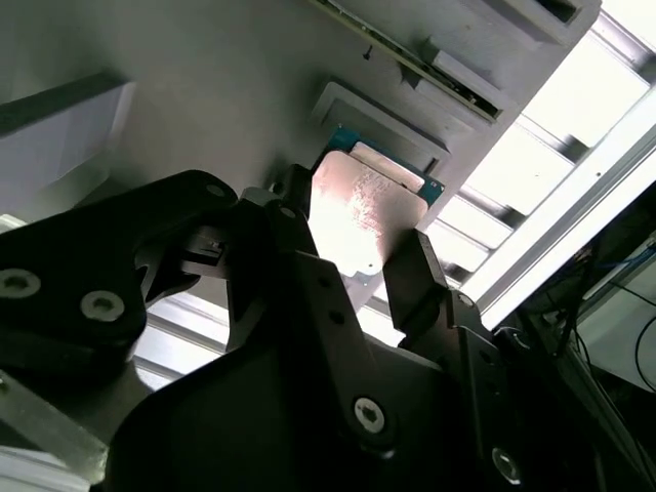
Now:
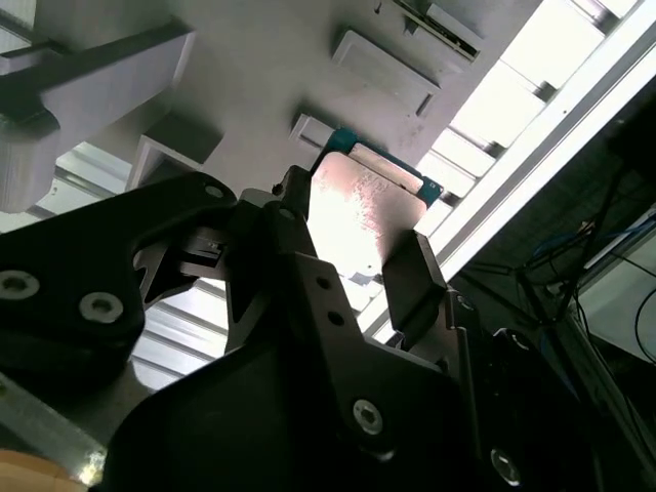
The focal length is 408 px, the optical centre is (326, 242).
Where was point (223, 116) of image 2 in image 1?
hidden
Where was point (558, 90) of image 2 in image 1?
[590, 149]
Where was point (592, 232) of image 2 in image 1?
[589, 260]
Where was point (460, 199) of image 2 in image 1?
[470, 273]
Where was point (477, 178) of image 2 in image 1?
[490, 250]
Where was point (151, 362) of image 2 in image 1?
hidden
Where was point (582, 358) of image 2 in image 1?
[586, 395]
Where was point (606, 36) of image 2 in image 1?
[651, 86]
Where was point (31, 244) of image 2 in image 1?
on the gripper
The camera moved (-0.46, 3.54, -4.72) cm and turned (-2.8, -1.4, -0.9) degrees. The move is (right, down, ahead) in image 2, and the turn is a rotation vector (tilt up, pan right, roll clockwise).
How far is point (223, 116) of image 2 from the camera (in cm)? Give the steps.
In image 1: hidden, so can't triangulate
Estimated depth ≈ 23.2 cm
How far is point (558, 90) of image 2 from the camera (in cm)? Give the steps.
In image 1: (590, 149)
Lens distortion: small
Without the rotation = (590, 149) rotated by (2.8, 1.4, 0.9) degrees = (609, 130)
Disparity in x = 609 − 558 = 51 px
Pixels from centre = 609 − 326 = 283 px
Depth = (focal length × move right − pixels from centre × move ahead) ÷ disparity = (408 × (-0.46) − 283 × (-4.72)) ÷ 51 = (-187.68 − (-1335.76)) ÷ 51 = 1148.08 ÷ 51 = 22.5 cm
